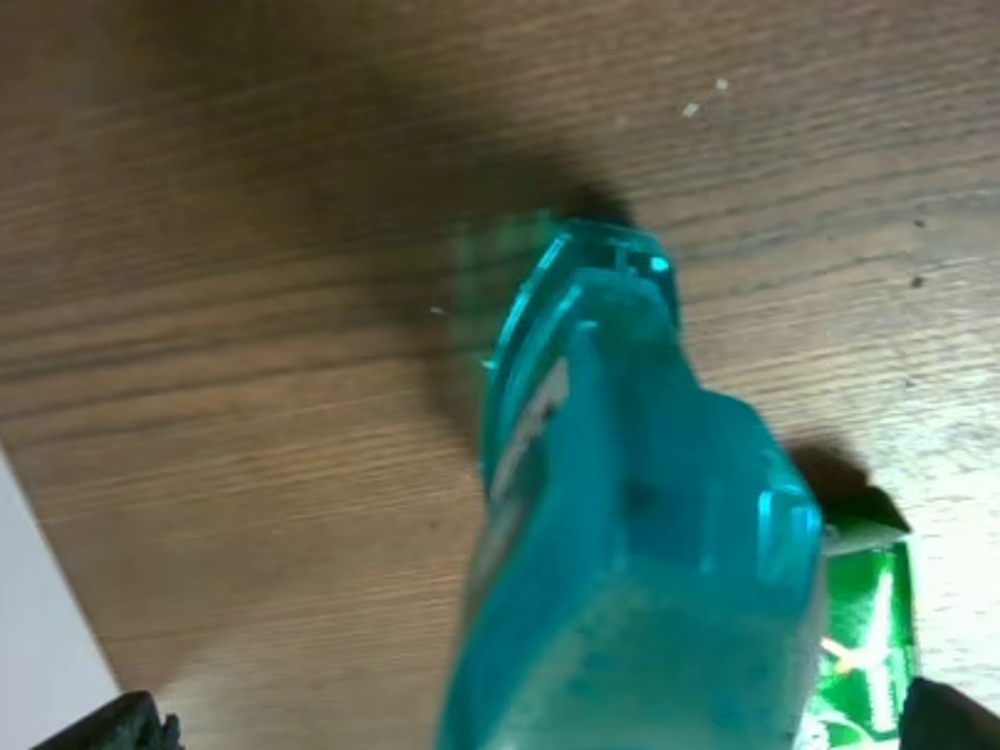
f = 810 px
Question: From the camera's view, to reach the green packet, which way must the teal bottle travel horizontally?
[1] right [2] left
Answer: [1] right

Question: If the gripper picked up the green packet, would it bring it closer to the camera or farther from the camera to place it at the teal bottle?
[1] farther [2] closer
Answer: [2] closer

